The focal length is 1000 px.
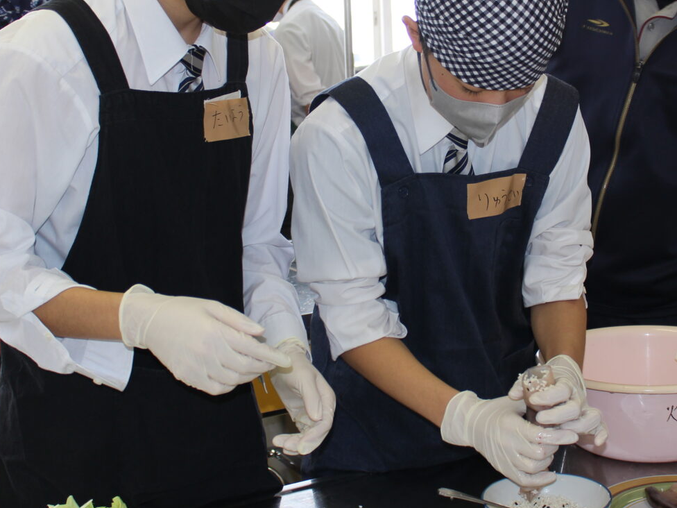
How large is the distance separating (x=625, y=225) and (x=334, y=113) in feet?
2.76

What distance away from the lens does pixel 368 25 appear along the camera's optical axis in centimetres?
779

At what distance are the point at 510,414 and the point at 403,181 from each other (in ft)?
1.27

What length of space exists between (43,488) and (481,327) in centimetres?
70

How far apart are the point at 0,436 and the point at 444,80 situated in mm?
856

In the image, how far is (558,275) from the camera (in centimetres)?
163

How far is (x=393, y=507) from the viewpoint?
138 cm

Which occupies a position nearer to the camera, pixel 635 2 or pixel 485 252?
pixel 485 252

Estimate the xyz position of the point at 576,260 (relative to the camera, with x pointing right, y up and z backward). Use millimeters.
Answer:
(393, -11, -1635)

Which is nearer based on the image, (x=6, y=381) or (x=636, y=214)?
(x=6, y=381)

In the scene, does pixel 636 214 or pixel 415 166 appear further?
pixel 636 214

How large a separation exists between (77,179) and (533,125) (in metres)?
0.70

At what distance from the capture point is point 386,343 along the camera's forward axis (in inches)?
58.1

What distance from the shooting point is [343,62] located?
4410 mm

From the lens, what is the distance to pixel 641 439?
145 centimetres

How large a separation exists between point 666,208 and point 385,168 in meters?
0.84

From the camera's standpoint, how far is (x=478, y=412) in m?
1.34

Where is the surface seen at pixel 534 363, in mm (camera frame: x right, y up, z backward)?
(335, -188, -1708)

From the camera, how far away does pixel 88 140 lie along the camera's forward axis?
4.65ft

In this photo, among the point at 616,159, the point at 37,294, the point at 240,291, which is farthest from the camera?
the point at 616,159

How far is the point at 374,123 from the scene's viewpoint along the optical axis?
1479mm

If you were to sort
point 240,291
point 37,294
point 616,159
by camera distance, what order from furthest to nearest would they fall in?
1. point 616,159
2. point 240,291
3. point 37,294

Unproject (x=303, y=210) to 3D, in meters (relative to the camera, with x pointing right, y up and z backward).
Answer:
(-0.05, 0.07, -1.53)
